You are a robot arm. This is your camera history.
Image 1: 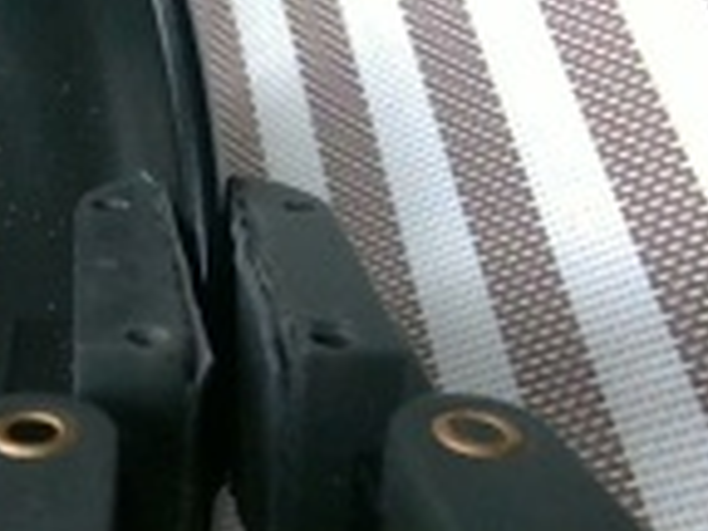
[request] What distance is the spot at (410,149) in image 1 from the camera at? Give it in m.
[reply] Roughly 0.196 m
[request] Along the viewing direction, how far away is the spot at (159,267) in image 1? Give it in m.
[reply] Roughly 0.088 m
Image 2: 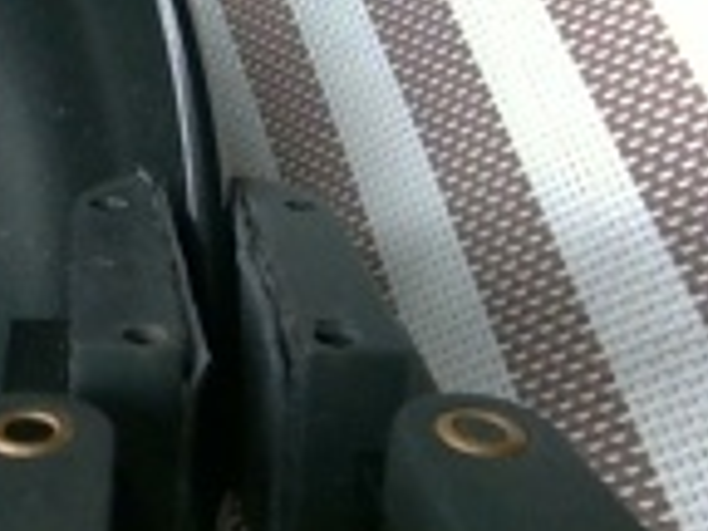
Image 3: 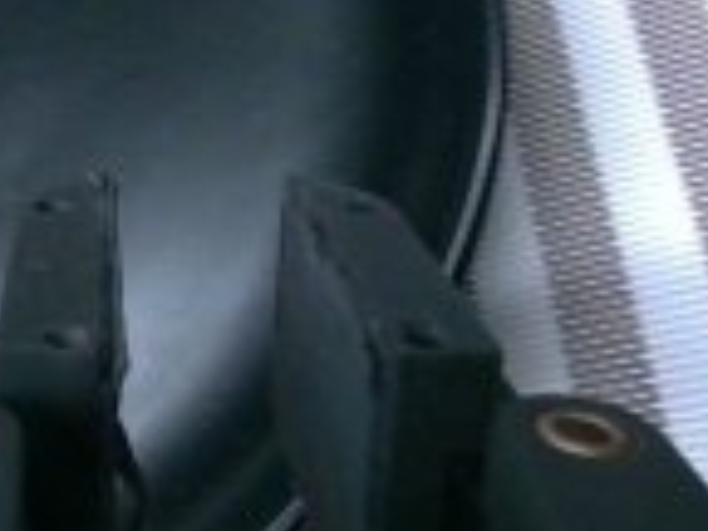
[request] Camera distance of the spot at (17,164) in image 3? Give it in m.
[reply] Roughly 0.223 m
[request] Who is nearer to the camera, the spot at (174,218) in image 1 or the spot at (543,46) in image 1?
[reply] The spot at (174,218) in image 1
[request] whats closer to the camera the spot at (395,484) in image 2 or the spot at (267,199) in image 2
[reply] The spot at (395,484) in image 2
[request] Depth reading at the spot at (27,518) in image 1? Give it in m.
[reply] Roughly 0.061 m
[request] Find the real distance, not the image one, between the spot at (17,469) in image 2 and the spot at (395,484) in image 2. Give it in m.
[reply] Roughly 0.024 m
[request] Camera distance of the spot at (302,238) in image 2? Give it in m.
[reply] Roughly 0.092 m
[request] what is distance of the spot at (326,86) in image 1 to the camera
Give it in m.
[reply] Roughly 0.209 m
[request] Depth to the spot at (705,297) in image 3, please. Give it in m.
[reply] Roughly 0.173 m
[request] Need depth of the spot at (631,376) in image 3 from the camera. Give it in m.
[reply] Roughly 0.172 m
